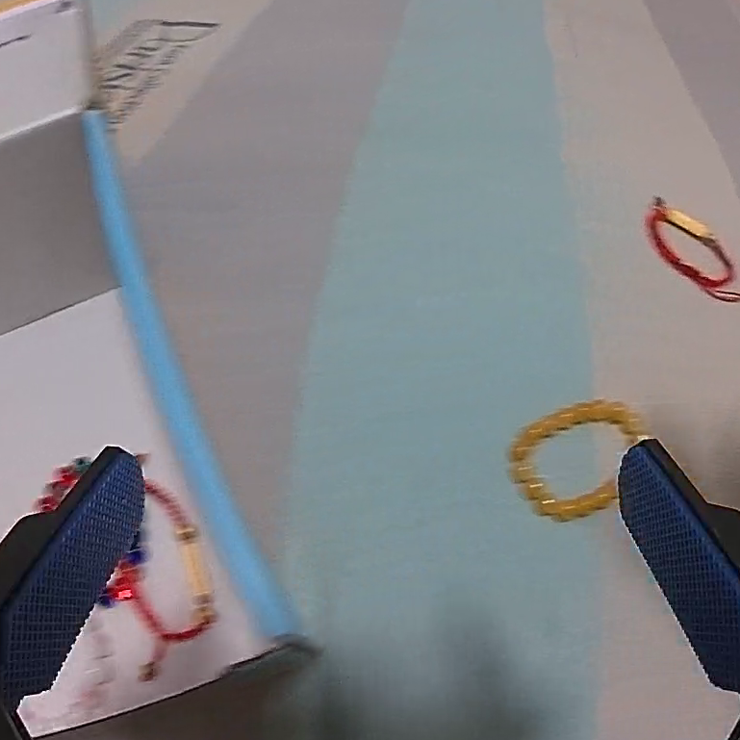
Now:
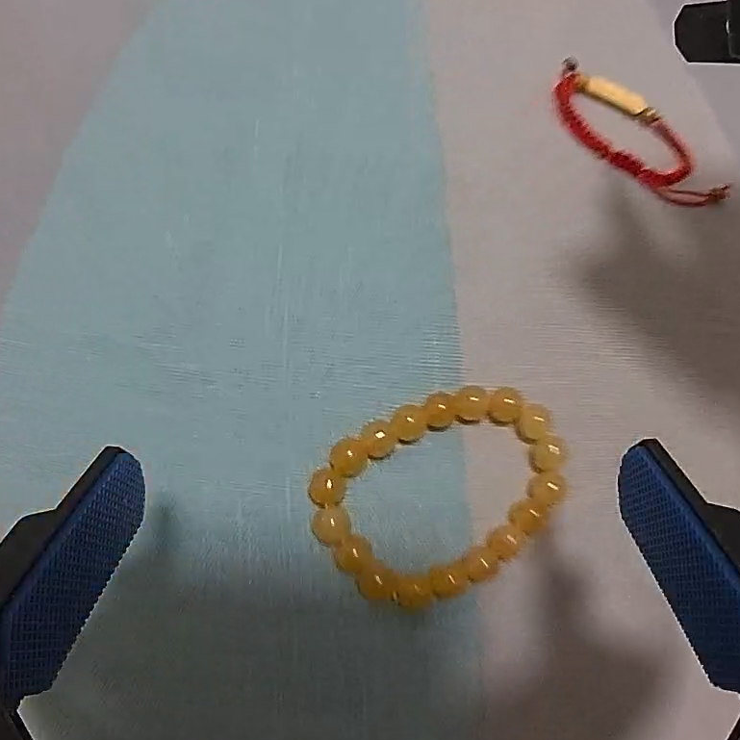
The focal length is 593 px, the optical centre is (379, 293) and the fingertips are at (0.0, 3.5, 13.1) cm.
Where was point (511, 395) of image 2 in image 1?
[621, 406]
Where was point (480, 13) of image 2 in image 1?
[597, 153]
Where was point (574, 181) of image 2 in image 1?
[658, 283]
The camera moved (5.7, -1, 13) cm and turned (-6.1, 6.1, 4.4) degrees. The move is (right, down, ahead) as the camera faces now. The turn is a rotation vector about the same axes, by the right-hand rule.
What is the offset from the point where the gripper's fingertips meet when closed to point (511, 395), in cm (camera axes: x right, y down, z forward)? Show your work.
In image 1: (621, 406)
Lens distortion: too large to triangulate
Depth ≈ 16.7 cm
Right of the camera ≈ 3.8 cm
Down from the camera ≈ 3.0 cm
From the fingertips = (right, down, depth) - fingertips = (3.8, 3.0, 16.7) - (0.0, 3.5, 13.1) = (3.8, -0.5, 3.6) cm
Between the fingers? no
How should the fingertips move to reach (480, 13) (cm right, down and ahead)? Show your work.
In image 1: (597, 153)
Lens distortion: too large to triangulate
Depth ≈ 28.8 cm
Right of the camera ≈ 5.4 cm
Down from the camera ≈ -14.9 cm
From the fingertips = (right, down, depth) - fingertips = (5.4, -14.9, 28.8) - (0.0, 3.5, 13.1) = (5.4, -18.4, 15.7) cm
Between the fingers? no
